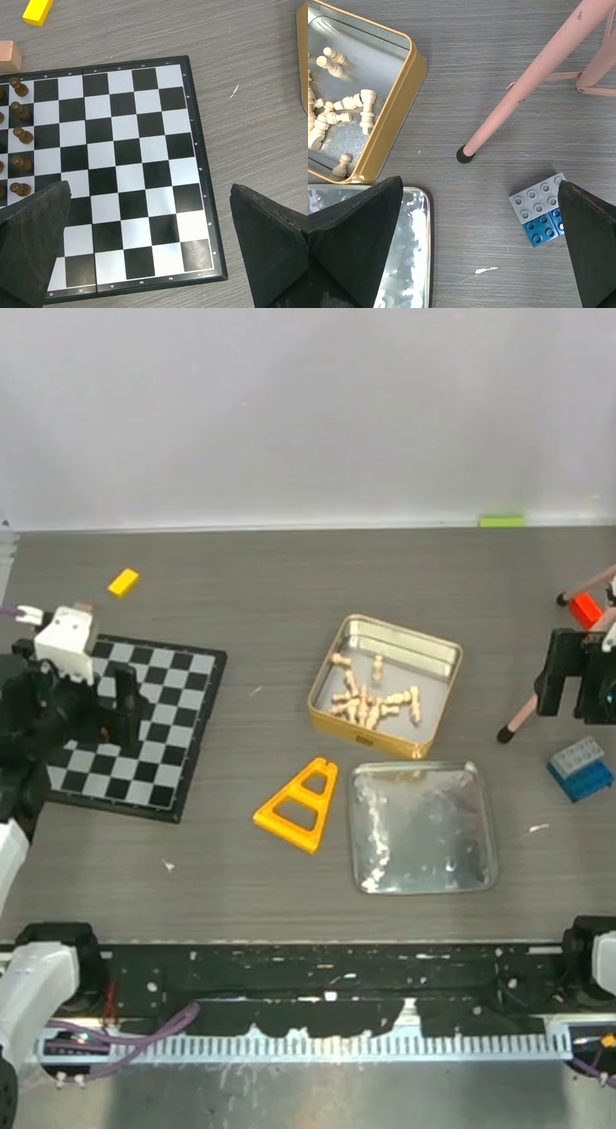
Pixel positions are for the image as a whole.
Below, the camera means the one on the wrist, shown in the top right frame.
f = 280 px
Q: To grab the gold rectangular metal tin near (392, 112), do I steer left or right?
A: left
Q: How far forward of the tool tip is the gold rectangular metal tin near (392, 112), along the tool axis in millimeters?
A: 160
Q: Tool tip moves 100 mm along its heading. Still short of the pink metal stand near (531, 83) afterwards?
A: No
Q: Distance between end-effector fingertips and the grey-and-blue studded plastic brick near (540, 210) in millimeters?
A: 163
